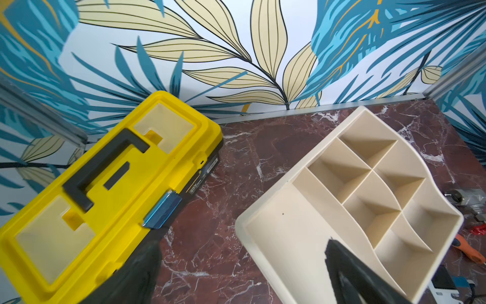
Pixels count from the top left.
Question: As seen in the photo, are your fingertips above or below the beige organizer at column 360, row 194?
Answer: below

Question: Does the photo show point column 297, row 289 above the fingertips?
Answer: no

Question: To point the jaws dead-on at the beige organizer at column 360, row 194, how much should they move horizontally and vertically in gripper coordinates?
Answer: 14.6 centimeters right / 5.2 centimeters down

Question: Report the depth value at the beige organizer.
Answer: approx. 21.1 centimeters

